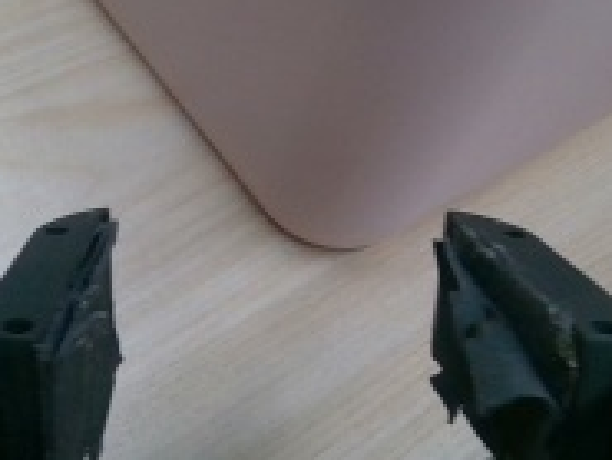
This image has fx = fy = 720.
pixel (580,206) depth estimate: 19.4 cm
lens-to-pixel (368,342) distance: 15.9 cm
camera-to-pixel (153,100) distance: 18.1 cm
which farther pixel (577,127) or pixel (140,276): pixel (577,127)
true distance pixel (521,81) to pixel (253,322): 7.1 cm
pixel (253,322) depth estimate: 15.5 cm
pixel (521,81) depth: 13.7 cm
